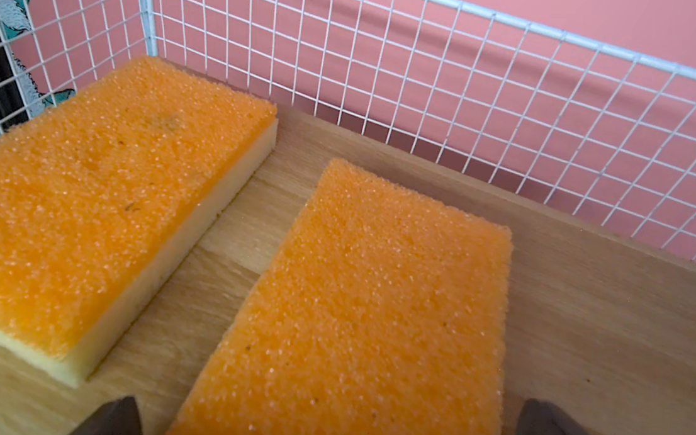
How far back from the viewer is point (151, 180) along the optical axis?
0.132 metres

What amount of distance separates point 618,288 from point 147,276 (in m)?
0.171

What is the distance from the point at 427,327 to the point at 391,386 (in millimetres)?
20

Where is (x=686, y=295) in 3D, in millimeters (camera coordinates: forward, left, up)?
(180, -134, -28)

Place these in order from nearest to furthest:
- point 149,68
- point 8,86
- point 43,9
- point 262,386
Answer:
point 262,386, point 149,68, point 43,9, point 8,86

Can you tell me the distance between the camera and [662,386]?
0.485 feet

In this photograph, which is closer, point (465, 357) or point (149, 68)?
point (465, 357)

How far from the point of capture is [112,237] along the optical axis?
115 mm

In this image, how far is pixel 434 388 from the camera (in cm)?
10.7

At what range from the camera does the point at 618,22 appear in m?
0.289

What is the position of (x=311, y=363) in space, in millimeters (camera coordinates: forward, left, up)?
(105, 9, -33)

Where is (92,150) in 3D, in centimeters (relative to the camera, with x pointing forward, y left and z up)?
(13.6, 8.6, 2.1)

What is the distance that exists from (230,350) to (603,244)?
16.4 cm

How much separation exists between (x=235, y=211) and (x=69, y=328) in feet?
0.228

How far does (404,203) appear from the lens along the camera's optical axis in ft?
0.493

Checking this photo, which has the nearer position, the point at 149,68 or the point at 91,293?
the point at 91,293

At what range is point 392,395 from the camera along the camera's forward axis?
10.4 centimetres

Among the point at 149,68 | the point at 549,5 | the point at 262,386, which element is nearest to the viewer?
the point at 262,386

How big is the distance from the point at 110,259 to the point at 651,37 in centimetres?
34.1

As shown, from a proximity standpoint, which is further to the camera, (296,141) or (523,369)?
(296,141)

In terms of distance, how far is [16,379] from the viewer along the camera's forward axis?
106 millimetres

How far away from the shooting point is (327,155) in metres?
0.192

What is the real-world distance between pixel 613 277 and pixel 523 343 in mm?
60
